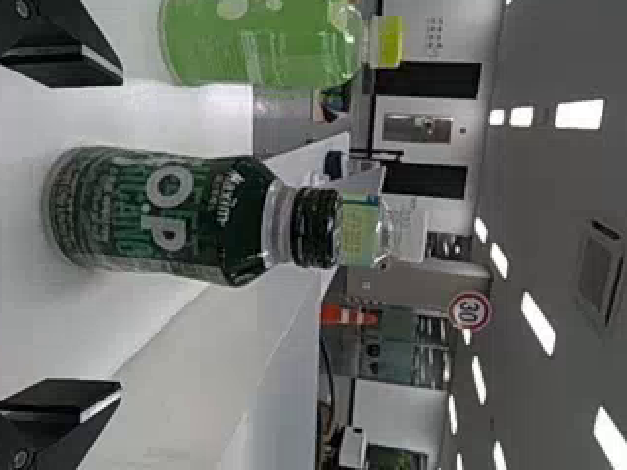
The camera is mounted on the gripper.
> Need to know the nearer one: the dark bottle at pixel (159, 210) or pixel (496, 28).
The dark bottle at pixel (159, 210).
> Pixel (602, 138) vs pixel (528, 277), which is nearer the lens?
The closer one is pixel (602, 138).
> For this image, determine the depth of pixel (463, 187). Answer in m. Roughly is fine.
Depth: 10.3 m.
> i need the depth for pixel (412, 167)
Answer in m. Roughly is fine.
Its depth is about 10.5 m.
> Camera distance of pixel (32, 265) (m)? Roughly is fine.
Its depth is about 0.2 m.
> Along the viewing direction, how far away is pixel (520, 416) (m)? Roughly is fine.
It's about 5.4 m away.
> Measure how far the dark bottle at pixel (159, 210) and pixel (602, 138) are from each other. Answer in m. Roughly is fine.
4.7 m
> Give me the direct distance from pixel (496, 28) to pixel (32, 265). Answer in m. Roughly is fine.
My estimate is 11.0 m.
